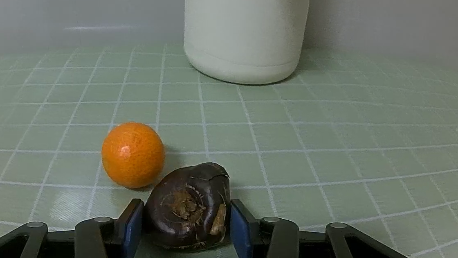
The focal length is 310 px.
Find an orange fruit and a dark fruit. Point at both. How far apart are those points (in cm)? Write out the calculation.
Orange fruit: pixel (133, 150), depth ≈ 16.8 cm
Dark fruit: pixel (185, 211), depth ≈ 13.0 cm
Difference across the image ≈ 3.8 cm
Depth difference = 16.8 - 13.0 = 3.8 cm
Total distance = √(difference across the image² + depth difference²) = √(3.8² + 3.8²) = 5.4 cm
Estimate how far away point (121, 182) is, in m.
0.175
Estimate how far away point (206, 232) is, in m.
0.126
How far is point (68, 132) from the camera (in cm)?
23.2
